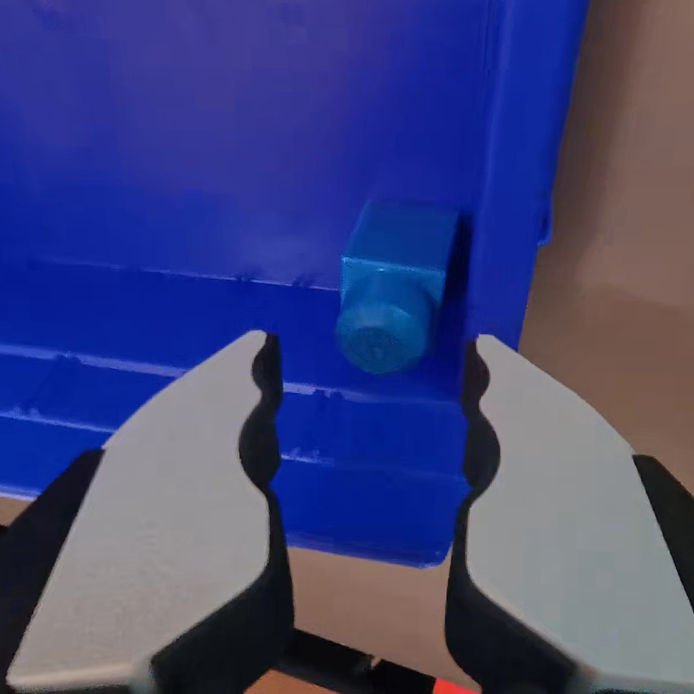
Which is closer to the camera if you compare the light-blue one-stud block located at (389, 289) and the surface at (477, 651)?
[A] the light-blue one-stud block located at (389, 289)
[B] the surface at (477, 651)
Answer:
B
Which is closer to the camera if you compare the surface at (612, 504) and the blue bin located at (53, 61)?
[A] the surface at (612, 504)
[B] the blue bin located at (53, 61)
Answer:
A
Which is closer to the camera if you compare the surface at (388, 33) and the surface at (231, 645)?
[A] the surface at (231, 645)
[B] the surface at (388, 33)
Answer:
A
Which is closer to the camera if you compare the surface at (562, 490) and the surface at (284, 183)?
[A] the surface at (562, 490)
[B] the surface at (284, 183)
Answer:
A
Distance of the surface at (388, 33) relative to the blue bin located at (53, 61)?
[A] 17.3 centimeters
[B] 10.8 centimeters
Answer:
B
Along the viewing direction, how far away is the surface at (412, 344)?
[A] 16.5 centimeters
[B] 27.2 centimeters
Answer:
A
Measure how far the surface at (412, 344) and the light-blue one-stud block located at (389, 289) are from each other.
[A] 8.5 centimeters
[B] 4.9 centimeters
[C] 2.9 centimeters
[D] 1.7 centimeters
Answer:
D
